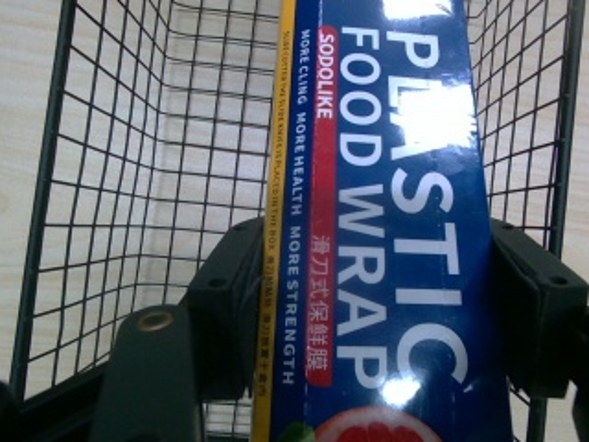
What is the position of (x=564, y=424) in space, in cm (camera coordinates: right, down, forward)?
(13.3, 10.1, 18.4)

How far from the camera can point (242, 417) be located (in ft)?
0.61

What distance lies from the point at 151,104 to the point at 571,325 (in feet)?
0.59

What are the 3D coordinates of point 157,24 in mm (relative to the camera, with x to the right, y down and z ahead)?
(-59, -85, 176)

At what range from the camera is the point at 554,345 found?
0.222ft

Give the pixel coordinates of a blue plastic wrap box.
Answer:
(392, 229)

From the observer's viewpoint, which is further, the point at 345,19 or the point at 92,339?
the point at 92,339

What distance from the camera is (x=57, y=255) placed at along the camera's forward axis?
0.613 feet

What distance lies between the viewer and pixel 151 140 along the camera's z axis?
188 mm

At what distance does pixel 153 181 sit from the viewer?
18.8 centimetres

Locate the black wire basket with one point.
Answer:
[107, 185]

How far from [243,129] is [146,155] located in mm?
46

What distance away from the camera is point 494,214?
188mm

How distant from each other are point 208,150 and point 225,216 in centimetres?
3.2

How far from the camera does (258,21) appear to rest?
0.616ft

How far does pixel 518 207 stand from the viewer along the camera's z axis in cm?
18.5

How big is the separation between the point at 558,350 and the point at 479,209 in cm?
3.0
